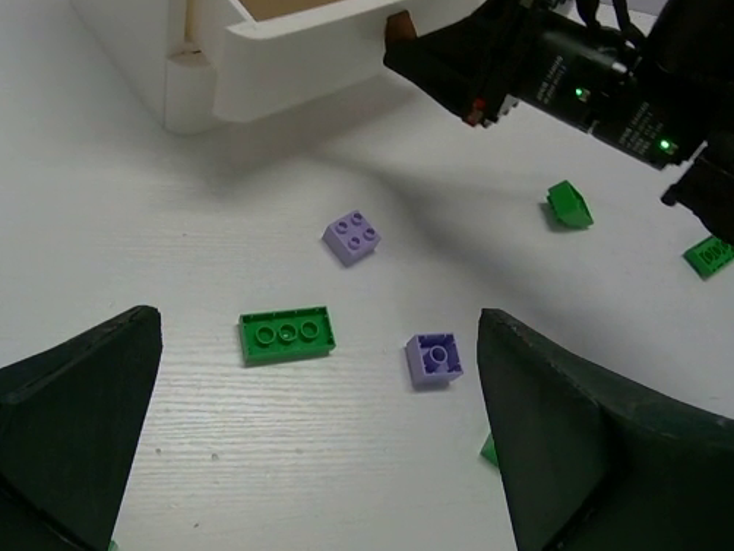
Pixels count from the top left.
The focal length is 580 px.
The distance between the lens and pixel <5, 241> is 0.38 m.
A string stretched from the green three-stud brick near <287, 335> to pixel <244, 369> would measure 0.04 m.
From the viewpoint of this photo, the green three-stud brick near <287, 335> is 0.41 m away.
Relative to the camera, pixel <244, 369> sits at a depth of 0.39 m.
